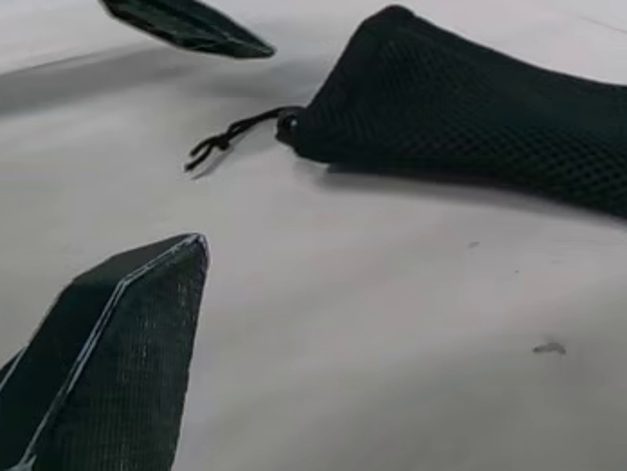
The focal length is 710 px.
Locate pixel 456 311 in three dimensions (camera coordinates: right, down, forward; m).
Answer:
(0.043, 0.022, 0.209)

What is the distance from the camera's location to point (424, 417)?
0.573 ft

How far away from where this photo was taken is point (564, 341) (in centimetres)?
19.2

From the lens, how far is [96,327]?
0.072m

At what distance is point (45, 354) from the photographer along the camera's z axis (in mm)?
70

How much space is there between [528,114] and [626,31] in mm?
179

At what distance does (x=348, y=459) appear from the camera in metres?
0.167

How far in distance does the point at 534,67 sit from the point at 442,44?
0.138 feet

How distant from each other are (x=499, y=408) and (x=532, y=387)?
11 millimetres

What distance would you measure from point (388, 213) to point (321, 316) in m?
0.063

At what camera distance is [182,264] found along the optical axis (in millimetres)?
95

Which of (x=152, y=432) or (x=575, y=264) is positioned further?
(x=575, y=264)

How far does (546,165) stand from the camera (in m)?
0.244

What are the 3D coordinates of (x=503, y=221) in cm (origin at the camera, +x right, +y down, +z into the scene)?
(6.8, -0.5, 24.9)

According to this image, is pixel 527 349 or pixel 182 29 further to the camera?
pixel 182 29

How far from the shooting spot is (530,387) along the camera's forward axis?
17.7 cm

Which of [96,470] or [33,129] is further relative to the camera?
[33,129]

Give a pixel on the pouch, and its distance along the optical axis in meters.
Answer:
[505, 121], 0.260 meters
